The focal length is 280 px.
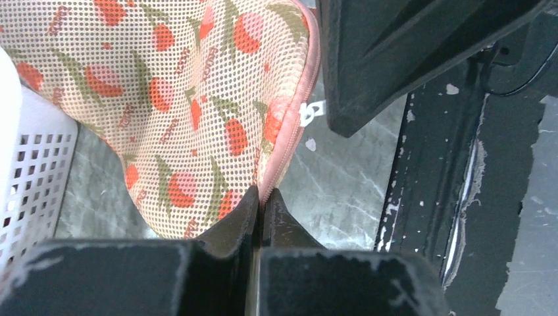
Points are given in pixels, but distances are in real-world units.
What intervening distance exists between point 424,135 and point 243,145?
0.557 ft

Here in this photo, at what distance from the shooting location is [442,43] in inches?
3.73

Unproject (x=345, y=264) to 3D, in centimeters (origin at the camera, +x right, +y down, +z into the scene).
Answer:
(0.8, 1.2, 3.3)

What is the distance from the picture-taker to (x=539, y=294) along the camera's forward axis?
0.24 meters

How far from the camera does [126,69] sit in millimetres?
210

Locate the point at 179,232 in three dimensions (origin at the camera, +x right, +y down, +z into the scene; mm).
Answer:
(-61, 44, 173)

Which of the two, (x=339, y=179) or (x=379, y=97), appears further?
(x=339, y=179)

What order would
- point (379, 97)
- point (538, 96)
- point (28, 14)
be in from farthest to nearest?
point (538, 96) → point (28, 14) → point (379, 97)

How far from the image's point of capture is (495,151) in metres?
0.24

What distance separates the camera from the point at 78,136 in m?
0.25

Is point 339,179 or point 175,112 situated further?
point 339,179

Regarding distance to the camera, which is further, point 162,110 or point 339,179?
point 339,179

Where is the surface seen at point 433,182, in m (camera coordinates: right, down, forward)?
(0.135, 0.020, 0.245)

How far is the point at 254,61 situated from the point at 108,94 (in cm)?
12.4

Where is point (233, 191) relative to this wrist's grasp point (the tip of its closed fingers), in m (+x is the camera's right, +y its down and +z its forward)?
(-0.019, 0.001, 0.011)

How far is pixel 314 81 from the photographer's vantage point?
13.2cm

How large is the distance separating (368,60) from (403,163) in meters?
0.17

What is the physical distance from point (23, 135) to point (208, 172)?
0.11 meters

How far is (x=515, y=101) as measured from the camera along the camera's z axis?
239mm

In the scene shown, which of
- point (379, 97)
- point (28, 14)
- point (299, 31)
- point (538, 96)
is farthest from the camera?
point (538, 96)

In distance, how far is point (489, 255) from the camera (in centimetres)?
24.3

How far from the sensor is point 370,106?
116mm

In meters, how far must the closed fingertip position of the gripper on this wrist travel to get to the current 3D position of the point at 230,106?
0.06

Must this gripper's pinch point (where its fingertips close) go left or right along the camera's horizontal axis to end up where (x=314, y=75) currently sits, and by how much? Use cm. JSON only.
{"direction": "right", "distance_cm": 2.3}

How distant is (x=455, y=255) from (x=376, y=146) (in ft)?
0.38

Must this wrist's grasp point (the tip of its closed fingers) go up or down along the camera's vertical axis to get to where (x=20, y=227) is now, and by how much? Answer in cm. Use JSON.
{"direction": "down", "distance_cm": 2.8}

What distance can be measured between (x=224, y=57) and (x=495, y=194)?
0.25 metres
